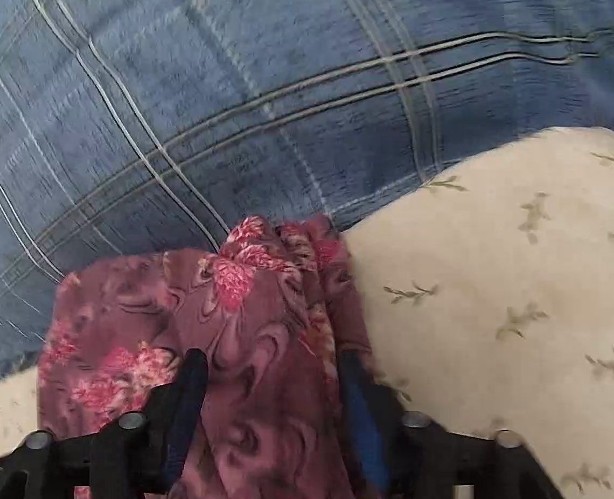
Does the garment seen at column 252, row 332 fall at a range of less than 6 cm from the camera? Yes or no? No.
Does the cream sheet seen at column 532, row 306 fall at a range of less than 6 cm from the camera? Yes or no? No.
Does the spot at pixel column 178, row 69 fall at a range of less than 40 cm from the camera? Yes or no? Yes.
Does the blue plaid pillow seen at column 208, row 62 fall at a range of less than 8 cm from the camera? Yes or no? No.
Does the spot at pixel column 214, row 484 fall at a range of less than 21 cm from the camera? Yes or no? Yes.
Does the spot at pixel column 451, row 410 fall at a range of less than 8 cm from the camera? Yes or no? No.
